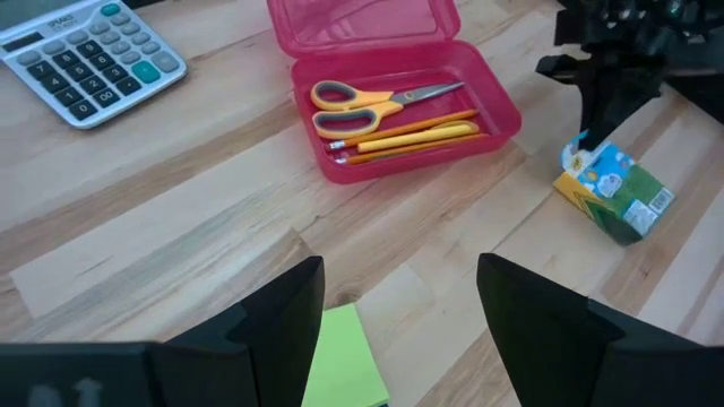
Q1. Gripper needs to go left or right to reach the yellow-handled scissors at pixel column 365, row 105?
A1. left

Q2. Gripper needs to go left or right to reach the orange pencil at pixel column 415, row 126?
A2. right

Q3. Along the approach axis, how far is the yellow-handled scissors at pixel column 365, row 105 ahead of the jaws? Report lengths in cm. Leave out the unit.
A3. 30.9

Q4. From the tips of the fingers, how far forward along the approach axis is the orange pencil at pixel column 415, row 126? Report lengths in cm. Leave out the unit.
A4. 30.1

